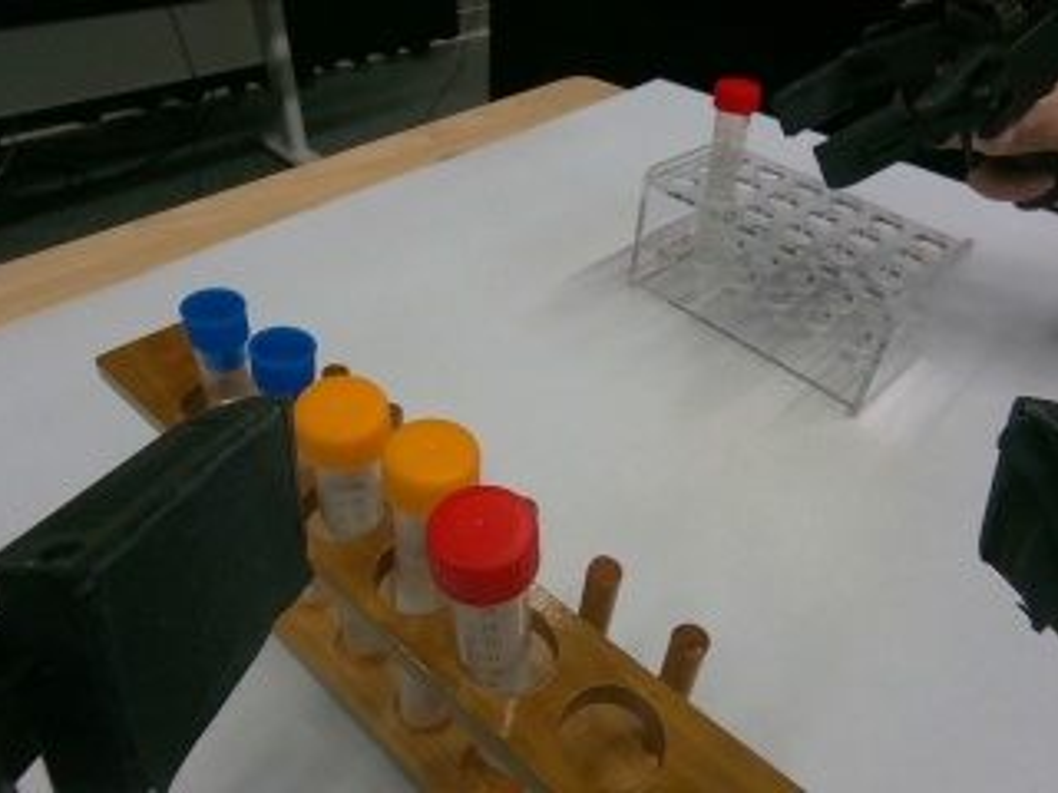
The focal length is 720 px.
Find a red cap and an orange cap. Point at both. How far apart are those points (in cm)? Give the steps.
Red cap: at (484, 553), depth: about 13.1 cm
Orange cap: at (345, 404), depth: about 16.3 cm
Offset in the image plane: about 4.5 cm
Depth offset = 16.3 - 13.1 = 3.2 cm
Distance = sqrt(offset in the image plane^2 + depth offset^2) = sqrt(4.5^2 + 3.2^2) = 5.5 cm
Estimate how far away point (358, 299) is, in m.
0.404
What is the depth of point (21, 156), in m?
1.736
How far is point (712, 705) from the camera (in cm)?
24.5
